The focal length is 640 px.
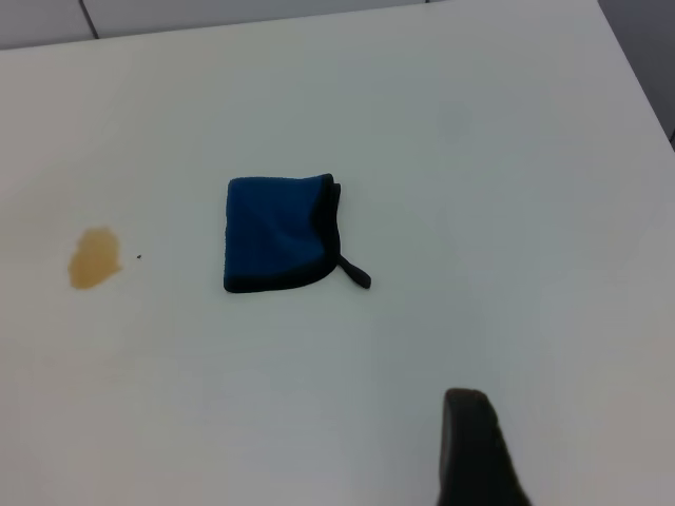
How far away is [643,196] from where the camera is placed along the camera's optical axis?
598 millimetres

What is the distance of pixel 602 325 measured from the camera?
52.7 centimetres

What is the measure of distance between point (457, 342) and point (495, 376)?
41mm

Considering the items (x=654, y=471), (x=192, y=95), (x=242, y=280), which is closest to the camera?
(x=654, y=471)

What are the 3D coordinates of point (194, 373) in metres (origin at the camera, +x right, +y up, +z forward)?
(-0.113, -0.095, 0.530)

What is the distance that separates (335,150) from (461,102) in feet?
0.483

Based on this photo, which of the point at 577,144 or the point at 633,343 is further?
the point at 577,144

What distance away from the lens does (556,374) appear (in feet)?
1.660

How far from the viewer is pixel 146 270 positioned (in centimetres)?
59.4

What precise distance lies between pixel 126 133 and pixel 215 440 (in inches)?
14.49

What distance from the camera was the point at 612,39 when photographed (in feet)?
2.387

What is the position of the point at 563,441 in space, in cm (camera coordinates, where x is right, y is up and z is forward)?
(17.1, -13.5, 47.6)

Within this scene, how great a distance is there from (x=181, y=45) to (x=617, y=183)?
51.7 centimetres

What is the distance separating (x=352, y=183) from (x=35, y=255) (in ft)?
1.019

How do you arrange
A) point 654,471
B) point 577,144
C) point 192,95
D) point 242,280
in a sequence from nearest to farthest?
1. point 654,471
2. point 242,280
3. point 577,144
4. point 192,95

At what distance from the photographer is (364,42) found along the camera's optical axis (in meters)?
0.759

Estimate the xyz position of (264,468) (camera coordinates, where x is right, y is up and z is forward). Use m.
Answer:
(-0.050, -0.157, 0.481)

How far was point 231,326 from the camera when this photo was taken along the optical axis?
55.2 cm

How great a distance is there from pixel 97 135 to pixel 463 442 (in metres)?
0.679

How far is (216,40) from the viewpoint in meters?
0.781

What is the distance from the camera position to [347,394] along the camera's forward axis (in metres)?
0.509

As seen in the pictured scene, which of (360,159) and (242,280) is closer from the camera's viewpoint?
(242,280)
